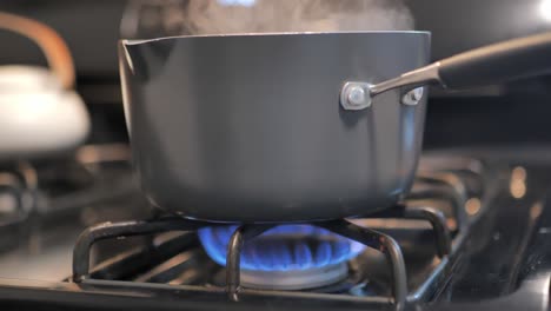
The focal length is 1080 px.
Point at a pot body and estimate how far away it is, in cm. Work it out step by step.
Pixel: (272, 124)
Opposite edges: (126, 119), (423, 126)
Apparent size = √((423 − 126)² + (126 − 119)²) = 297 px
Physical size ≈ 17.5 cm
Depth = focal length × physical size ÷ apparent size = 1080 × 17.5 ÷ 297 = 63.6 cm
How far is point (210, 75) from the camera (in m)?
0.628
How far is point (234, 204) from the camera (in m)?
0.641
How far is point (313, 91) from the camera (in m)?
0.622
